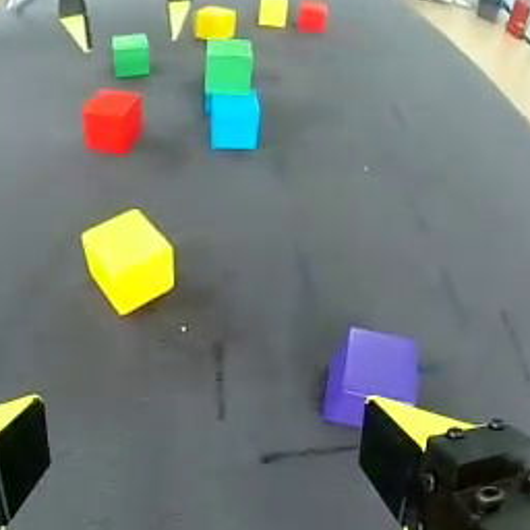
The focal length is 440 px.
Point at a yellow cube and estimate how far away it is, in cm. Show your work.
Pixel: (131, 255)
Endpoints: (110, 220), (152, 299)
Size in the image = √((152 - 110)² + (299 - 220)²) = 89 px
Physical size ≈ 4.0 cm
Distance from the camera = focal length × physical size / size in the image = 440 × 4.0 / 89 = 19.8 cm
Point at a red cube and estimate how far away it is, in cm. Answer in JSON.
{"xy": [112, 114], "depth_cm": 25.8}
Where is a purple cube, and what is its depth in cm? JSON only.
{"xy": [375, 363], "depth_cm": 15.1}
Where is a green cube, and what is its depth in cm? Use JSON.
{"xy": [228, 56], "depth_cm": 26.5}
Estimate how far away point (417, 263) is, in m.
0.22
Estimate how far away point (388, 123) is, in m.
0.32
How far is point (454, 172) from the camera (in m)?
0.28
